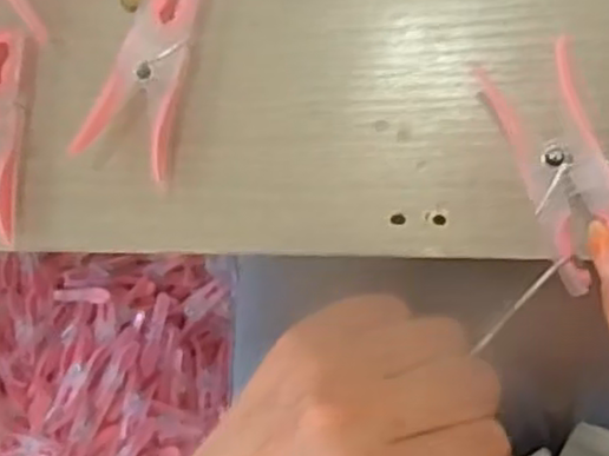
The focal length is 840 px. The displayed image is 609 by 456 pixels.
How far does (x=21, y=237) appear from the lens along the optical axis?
32.0 cm

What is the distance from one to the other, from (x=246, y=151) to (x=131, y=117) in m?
0.043

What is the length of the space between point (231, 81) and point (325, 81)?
34 mm

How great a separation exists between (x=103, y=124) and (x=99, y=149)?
12mm

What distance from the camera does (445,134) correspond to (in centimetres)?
28.9

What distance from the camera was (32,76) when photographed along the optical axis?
319 mm

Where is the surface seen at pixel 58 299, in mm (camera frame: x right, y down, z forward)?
(-238, 70, 830)

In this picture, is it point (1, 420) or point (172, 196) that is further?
point (1, 420)

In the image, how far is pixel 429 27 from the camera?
0.295 metres

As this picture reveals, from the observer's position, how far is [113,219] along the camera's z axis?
310 mm

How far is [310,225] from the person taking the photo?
0.974ft

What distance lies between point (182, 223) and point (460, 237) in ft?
0.328

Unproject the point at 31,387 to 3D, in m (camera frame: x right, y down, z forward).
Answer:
(-0.265, 0.155, 0.831)

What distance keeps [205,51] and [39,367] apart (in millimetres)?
604

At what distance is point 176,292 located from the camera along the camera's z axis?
32.10 inches

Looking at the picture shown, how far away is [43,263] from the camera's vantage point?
2.720ft

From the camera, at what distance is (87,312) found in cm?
82.8

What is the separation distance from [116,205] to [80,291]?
1.759 ft

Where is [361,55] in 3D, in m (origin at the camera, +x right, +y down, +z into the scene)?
(0.021, -0.061, 0.299)

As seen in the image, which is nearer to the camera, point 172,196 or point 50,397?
point 172,196
